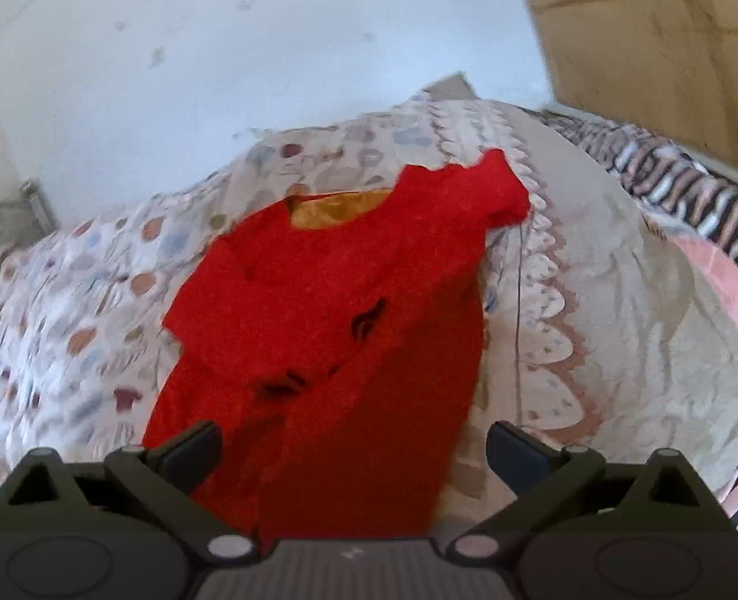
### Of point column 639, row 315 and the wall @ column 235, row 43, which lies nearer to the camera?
Point column 639, row 315.

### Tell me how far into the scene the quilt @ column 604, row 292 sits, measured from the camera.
27.5 centimetres.

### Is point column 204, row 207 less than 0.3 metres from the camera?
No.

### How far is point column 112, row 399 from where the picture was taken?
41.1 centimetres.

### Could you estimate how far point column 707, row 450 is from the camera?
15.9 centimetres.

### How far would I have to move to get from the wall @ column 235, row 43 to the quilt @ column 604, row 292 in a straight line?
156.1 centimetres.

